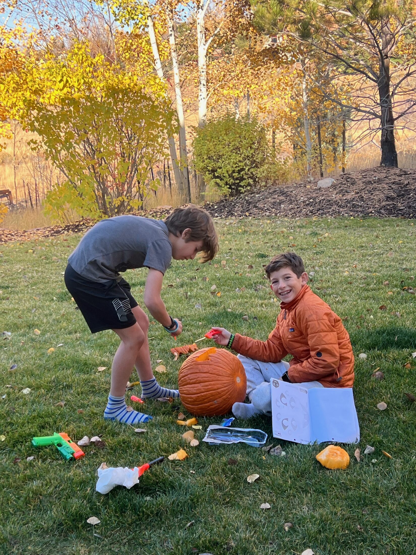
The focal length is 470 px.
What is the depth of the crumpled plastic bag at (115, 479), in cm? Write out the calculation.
Edges: (96, 483), (139, 481)
True span: about 22.3 cm
Span in pixels = sqrt((139 - 96)^2 + (483 - 481)^2) = 43 px
Depth = focal length * true span / span in pixels = 470 * 22.3 / 43 = 243.7 cm
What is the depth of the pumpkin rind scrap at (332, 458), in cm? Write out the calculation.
Edges: (315, 457), (349, 457)
True span: about 18.7 cm
Span in pixels = 349 - 315 = 34 px
Depth = focal length * true span / span in pixels = 470 * 18.7 / 34 = 258.5 cm
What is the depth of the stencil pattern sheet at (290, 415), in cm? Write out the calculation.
Edges: (290, 383), (292, 441)
True span: about 36.3 cm
Span in pixels = sqrt((292 - 290)^2 + (441 - 383)^2) = 58 px
Depth = focal length * true span / span in pixels = 470 * 36.3 / 58 = 294.2 cm
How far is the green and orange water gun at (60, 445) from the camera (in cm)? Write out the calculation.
Edges: (35, 437), (82, 457)
True span: about 31.8 cm
Span in pixels = sqrt((82 - 35)^2 + (457 - 437)^2) = 51 px
Depth = focal length * true span / span in pixels = 470 * 31.8 / 51 = 293.1 cm
